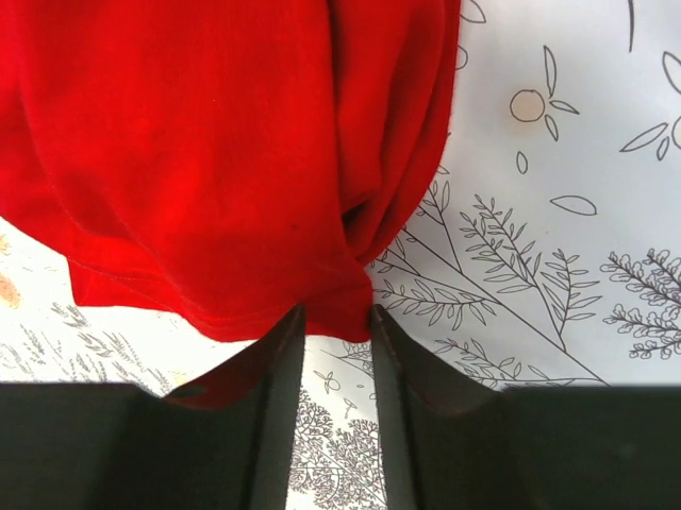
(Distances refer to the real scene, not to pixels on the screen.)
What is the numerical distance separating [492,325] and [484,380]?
23 mm

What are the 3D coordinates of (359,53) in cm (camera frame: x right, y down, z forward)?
(0.4, -4.7, 9.4)

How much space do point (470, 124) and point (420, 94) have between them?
0.019m

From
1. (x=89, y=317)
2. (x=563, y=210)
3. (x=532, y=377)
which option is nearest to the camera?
(x=563, y=210)

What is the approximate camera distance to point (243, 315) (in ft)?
0.426

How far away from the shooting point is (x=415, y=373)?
0.281 ft

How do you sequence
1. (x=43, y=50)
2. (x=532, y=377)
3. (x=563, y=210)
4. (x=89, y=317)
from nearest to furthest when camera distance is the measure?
(x=43, y=50) → (x=563, y=210) → (x=532, y=377) → (x=89, y=317)

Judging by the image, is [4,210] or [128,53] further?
[4,210]

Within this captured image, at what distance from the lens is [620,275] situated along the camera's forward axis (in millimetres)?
114

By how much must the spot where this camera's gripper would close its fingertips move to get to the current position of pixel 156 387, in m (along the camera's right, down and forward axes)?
(-0.102, 0.053, 0.084)

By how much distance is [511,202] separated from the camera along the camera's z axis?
0.387ft

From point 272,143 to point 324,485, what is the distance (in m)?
0.179

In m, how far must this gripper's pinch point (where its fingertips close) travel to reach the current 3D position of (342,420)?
0.062

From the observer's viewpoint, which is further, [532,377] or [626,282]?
[532,377]

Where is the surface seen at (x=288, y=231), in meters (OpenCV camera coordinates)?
(-0.013, -0.007, 0.108)

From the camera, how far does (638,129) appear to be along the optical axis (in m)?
0.099

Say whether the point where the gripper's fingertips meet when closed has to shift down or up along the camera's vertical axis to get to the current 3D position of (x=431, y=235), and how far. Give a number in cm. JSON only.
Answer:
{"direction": "up", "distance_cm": 2.7}

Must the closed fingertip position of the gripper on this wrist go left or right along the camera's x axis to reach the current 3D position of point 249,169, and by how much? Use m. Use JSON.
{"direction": "left", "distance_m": 0.021}

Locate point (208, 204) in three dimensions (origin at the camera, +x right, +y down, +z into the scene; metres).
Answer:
(-0.033, -0.014, 0.104)

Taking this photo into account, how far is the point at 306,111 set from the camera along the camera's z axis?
96mm

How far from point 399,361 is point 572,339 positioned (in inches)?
2.66

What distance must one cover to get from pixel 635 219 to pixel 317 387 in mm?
131

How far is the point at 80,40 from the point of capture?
0.292ft

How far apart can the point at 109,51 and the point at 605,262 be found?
135 millimetres

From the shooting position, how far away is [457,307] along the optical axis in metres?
0.138

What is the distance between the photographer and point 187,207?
0.105 meters
